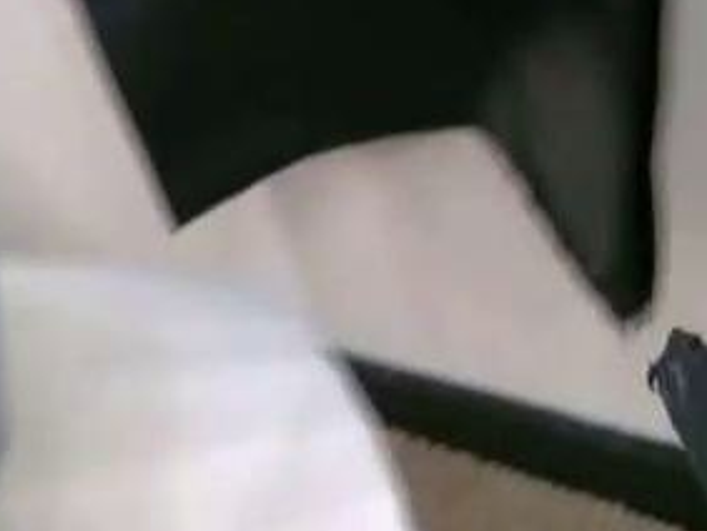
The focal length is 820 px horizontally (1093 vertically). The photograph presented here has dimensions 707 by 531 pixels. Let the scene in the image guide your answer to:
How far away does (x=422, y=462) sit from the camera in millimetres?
596

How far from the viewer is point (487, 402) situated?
21.83 inches

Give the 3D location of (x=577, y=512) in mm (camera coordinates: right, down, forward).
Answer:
(142, 120, 546)

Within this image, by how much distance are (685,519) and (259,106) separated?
0.32 metres

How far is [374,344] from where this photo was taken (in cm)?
58.1

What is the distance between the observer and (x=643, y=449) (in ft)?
1.68

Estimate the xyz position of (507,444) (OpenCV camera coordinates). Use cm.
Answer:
(10.0, 9.1, 56.2)

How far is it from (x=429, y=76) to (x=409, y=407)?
0.762 ft

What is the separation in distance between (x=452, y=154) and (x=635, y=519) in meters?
0.22

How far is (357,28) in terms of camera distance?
402 millimetres

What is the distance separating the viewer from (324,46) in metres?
0.41

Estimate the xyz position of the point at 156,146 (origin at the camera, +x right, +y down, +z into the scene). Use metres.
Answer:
(-0.108, -0.049, 0.436)

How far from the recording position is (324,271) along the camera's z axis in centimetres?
56.0

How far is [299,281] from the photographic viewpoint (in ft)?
1.91

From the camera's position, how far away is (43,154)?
0.62 metres

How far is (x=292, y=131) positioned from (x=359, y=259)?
11.5 centimetres
